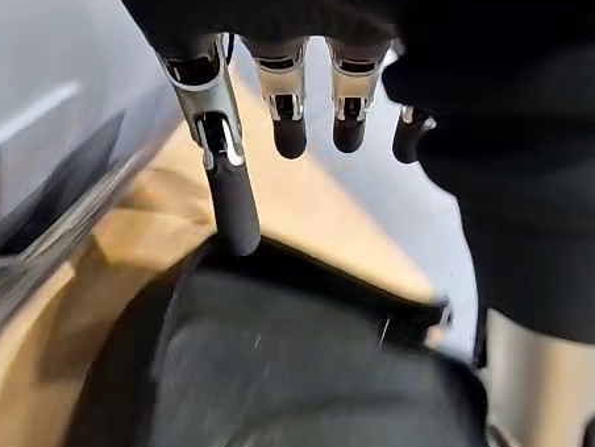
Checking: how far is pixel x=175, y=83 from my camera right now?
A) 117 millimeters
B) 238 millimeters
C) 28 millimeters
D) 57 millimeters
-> A
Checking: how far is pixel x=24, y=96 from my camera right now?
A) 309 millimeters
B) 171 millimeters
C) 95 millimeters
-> B
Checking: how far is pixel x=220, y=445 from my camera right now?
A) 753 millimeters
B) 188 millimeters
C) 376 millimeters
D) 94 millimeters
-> B
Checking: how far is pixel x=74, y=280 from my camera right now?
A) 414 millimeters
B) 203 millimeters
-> B
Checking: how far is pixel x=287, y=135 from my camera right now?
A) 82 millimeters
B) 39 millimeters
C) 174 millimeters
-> C
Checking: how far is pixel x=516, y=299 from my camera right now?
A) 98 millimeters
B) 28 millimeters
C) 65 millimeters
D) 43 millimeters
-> C
